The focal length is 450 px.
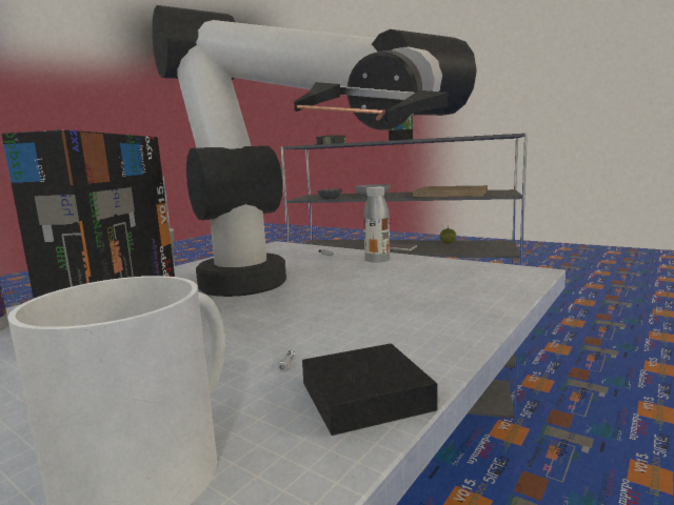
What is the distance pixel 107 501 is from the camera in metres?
0.217

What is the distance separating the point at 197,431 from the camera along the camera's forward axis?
24.4 centimetres

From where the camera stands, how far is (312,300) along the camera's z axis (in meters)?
0.580

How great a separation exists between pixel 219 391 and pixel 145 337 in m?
0.163

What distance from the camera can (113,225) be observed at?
1.472 ft

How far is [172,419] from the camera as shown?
228mm

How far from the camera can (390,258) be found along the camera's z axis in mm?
795

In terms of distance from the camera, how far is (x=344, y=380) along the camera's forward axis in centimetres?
32.2

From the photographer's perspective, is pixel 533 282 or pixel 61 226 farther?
pixel 533 282

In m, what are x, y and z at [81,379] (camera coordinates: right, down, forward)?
(-0.115, 0.057, 0.204)

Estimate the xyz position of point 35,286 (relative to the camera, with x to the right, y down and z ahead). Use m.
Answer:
(-0.280, 0.032, 0.418)

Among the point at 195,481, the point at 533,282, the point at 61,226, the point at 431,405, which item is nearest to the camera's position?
the point at 195,481

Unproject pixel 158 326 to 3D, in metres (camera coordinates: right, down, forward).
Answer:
(-0.086, 0.036, 0.217)

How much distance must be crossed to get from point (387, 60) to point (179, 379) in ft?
1.187

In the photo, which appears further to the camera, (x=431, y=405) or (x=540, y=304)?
(x=540, y=304)

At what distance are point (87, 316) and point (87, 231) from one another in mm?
166

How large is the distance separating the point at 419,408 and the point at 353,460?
2.57 inches

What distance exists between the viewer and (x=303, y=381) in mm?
362

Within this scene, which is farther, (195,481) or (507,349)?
(507,349)

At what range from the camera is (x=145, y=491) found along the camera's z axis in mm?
223

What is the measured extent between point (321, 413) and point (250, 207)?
1.212ft

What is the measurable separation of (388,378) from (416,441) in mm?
48

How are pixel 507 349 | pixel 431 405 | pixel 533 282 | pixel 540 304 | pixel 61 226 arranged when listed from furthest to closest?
pixel 533 282 → pixel 540 304 → pixel 507 349 → pixel 61 226 → pixel 431 405
